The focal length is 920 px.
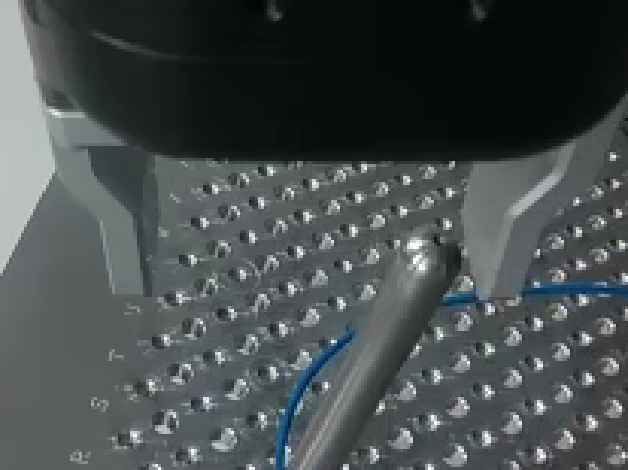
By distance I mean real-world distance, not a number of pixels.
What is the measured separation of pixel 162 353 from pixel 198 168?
9.3cm

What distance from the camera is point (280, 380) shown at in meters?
0.328

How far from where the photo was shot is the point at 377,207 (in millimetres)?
397

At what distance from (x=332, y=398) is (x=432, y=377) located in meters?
0.153

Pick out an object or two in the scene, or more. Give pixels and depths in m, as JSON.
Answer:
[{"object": "post", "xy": [362, 371], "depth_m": 0.192}]

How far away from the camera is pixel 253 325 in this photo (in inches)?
13.37

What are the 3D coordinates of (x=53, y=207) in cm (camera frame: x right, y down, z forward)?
(-10.1, -1.1, 35.1)

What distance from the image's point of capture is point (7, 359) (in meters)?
0.304

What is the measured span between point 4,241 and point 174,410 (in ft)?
0.309

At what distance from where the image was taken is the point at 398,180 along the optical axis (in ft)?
1.356

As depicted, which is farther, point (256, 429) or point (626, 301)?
point (626, 301)

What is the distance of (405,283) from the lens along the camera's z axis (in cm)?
17.1

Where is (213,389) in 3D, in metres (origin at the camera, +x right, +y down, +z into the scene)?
(-0.035, 0.054, 0.318)

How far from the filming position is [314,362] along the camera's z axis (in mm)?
327

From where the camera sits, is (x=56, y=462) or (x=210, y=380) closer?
(x=56, y=462)

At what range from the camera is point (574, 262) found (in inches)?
16.14
